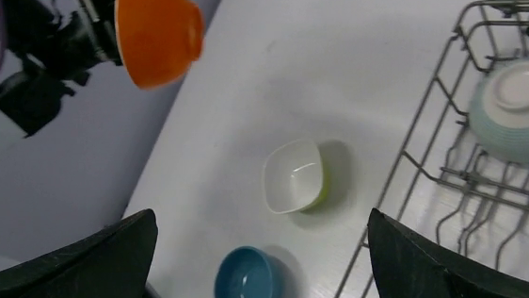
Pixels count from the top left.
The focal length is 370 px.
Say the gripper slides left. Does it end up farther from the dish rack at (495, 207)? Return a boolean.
True
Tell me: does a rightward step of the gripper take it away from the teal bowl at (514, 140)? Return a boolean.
False
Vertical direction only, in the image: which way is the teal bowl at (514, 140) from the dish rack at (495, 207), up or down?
Up
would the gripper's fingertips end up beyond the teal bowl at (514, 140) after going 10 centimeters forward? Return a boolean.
False
